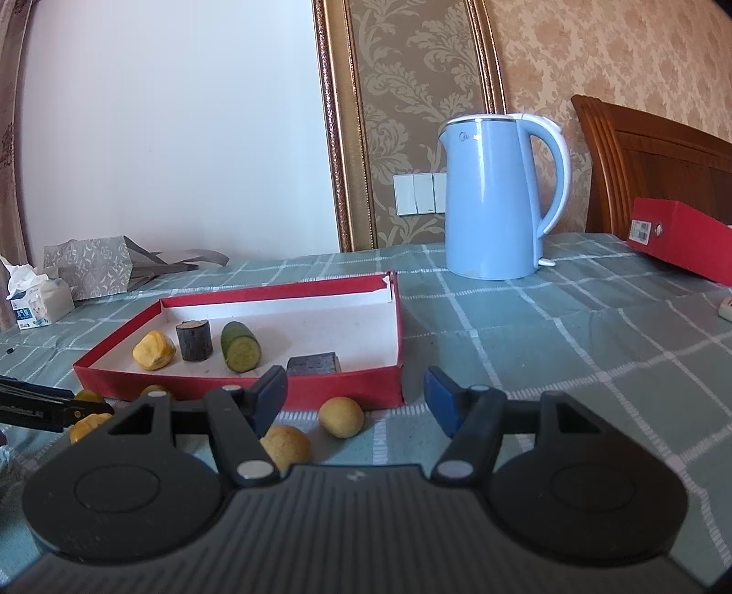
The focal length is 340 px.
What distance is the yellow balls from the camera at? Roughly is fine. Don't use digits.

twenty centimetres

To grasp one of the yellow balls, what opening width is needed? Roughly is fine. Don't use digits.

three centimetres

